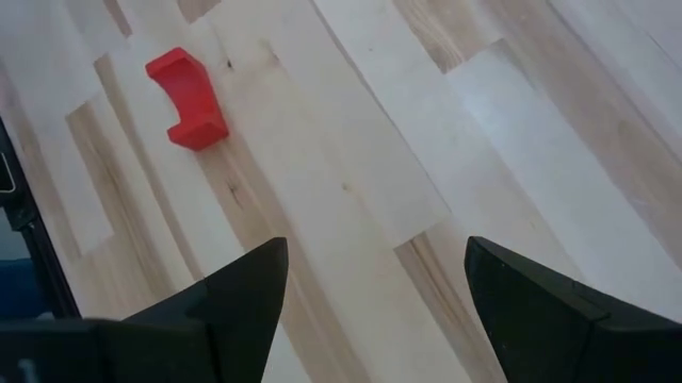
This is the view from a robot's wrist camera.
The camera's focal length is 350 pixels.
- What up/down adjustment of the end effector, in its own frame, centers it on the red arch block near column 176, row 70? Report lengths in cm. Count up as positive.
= 5.3
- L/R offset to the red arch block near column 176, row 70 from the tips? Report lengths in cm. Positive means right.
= -12.9
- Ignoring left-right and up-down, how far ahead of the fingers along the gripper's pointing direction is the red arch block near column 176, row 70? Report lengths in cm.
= 15.8
